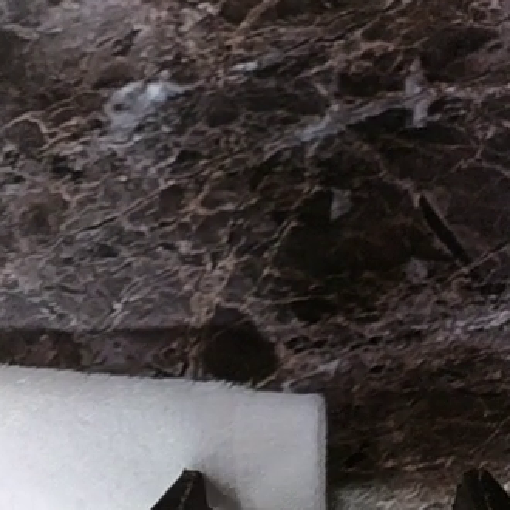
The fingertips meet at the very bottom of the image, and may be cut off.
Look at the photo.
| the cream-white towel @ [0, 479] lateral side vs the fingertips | Left. |
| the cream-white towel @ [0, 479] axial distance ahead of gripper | 10 millimeters. |
